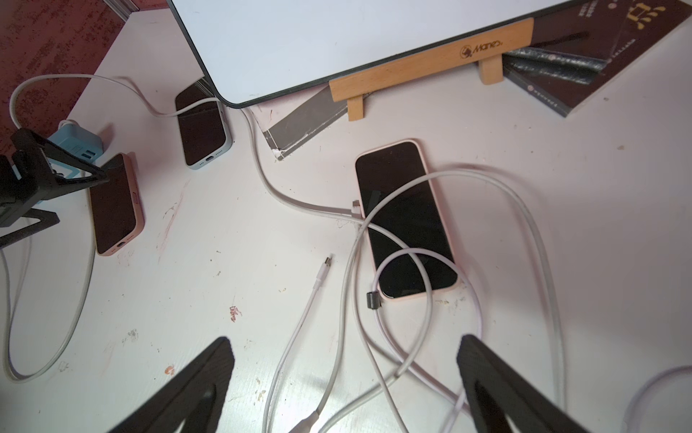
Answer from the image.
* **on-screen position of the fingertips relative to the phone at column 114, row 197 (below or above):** below
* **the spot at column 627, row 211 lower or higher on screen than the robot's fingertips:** higher
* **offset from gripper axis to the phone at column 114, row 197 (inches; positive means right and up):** [-13.6, -2.2]
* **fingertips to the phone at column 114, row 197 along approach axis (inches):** 10.6
